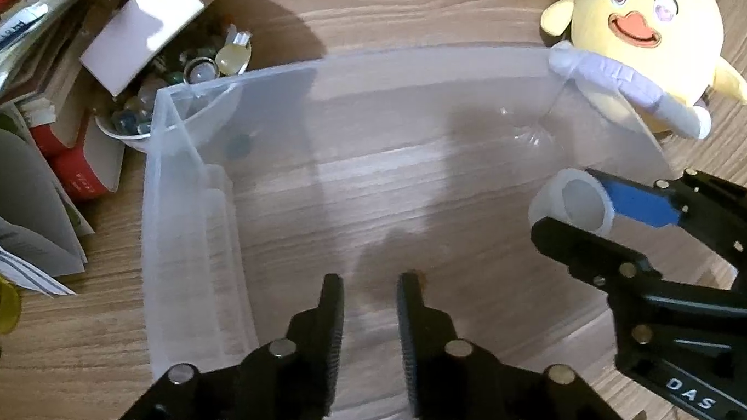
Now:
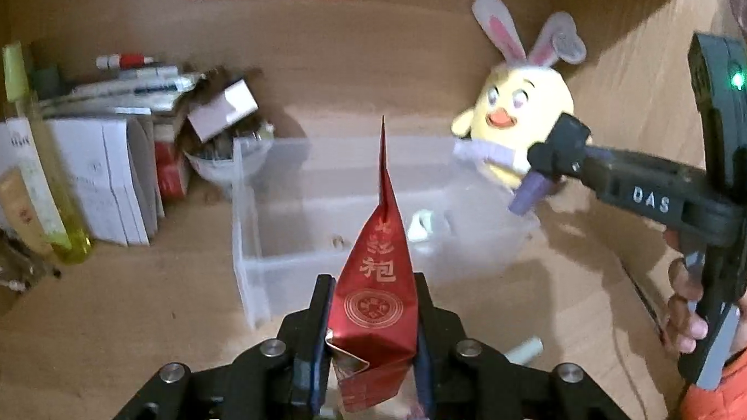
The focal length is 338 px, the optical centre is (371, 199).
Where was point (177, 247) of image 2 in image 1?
[116, 297]
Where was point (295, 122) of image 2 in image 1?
[293, 18]
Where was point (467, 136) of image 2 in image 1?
[565, 38]
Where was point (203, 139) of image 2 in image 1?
[115, 92]
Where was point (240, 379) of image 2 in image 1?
on the gripper
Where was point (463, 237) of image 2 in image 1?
hidden
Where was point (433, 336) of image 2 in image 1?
on the gripper
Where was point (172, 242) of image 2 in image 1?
[108, 287]
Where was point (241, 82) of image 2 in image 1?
out of view
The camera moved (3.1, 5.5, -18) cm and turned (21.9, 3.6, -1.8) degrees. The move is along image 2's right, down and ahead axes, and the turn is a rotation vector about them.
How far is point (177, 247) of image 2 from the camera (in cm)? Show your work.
Same point in image 1: (116, 297)
Lens distortion: too large to triangulate
Depth ≈ 28.7 cm
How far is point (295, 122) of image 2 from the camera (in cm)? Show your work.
Same point in image 1: (293, 18)
Lens distortion: too large to triangulate
Depth ≈ 43.4 cm
